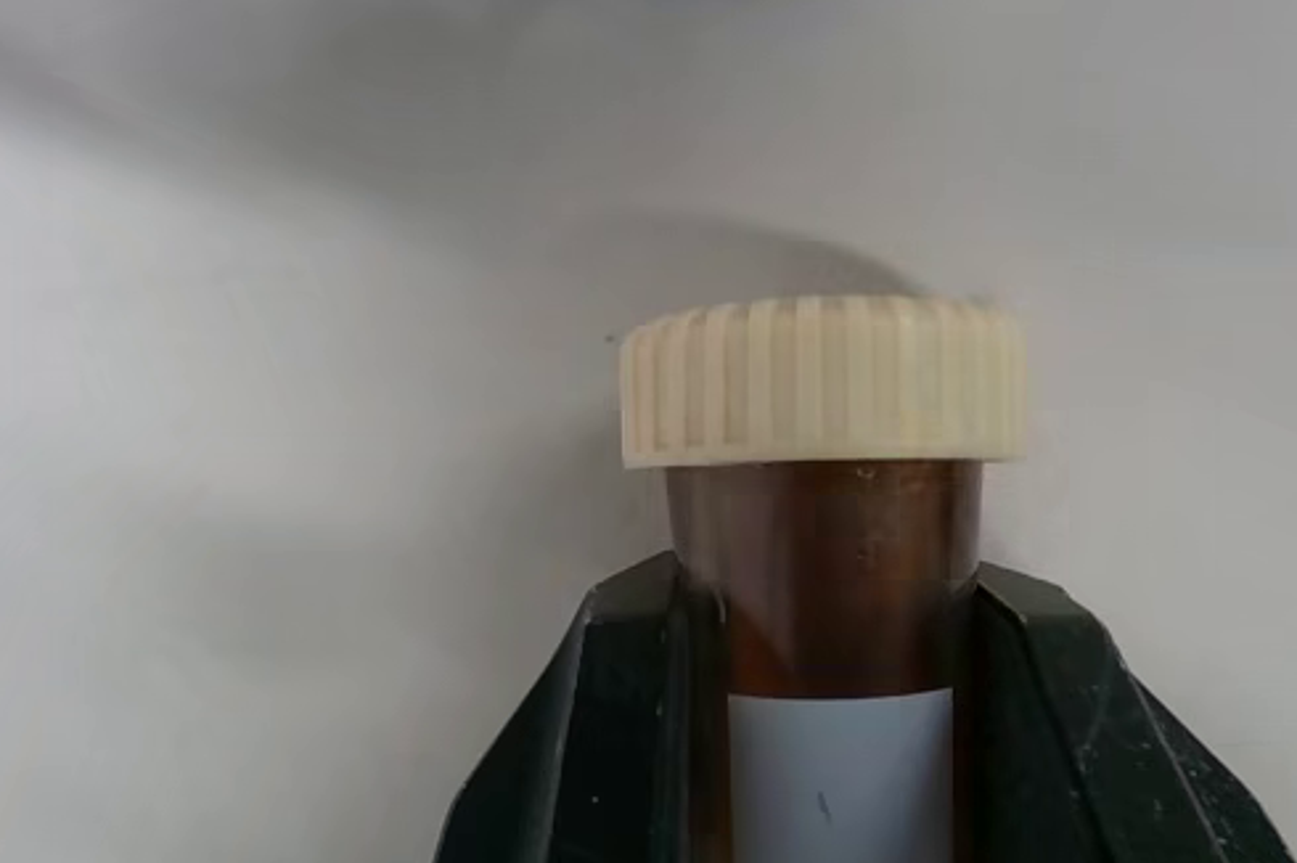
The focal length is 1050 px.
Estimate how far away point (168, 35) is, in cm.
10.7
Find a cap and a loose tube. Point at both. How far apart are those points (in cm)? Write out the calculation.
Cap: pixel (824, 382), depth ≈ 7.4 cm
Loose tube: pixel (827, 644), depth ≈ 7.8 cm
Difference across the image ≈ 1.9 cm
Depth difference = 7.8 - 7.4 = 0.4 cm
Total distance = √(difference across the image² + depth difference²) = √(1.9² + 0.4²) = 1.9 cm
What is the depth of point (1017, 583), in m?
0.09
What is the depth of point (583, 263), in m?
0.10
